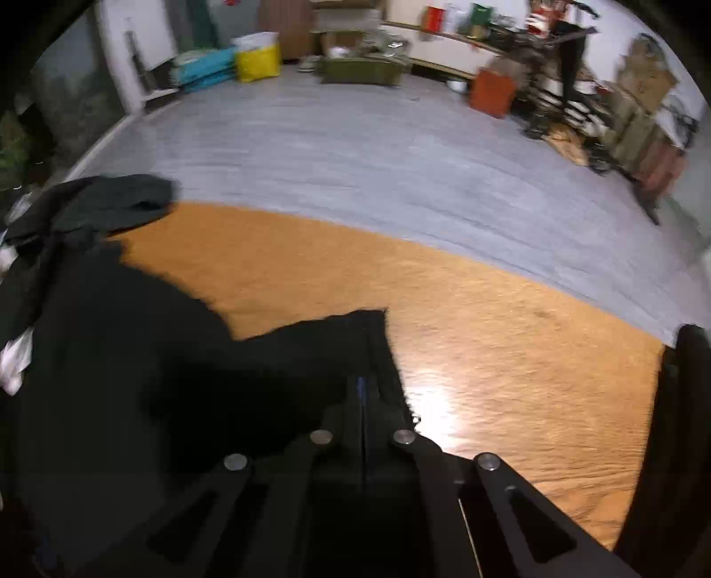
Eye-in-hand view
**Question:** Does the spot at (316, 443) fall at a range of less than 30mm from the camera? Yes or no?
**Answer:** No.

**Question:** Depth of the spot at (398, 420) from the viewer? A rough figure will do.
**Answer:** About 82mm.

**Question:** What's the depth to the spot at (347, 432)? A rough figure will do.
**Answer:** About 75mm.

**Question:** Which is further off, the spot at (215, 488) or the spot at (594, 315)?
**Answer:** The spot at (594, 315).

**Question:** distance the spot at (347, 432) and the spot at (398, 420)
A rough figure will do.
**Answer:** About 18mm.

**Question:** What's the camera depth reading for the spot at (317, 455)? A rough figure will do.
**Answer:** About 66mm.

